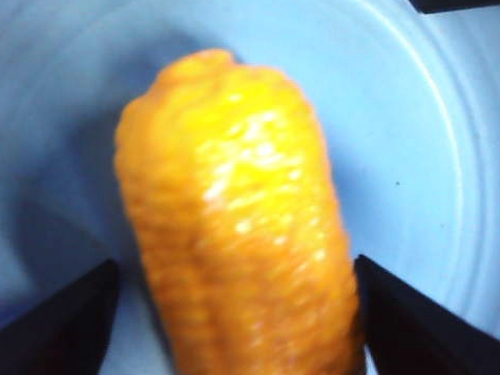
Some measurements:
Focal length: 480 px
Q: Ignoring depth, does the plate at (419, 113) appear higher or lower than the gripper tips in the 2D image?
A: higher
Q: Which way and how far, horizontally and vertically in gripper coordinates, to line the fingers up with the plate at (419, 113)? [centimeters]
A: 5.9 centimeters to the right / 2.9 centimeters up
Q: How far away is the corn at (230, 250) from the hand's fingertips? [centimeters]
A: 3.3 centimeters
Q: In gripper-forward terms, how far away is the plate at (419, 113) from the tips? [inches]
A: 1.9 inches
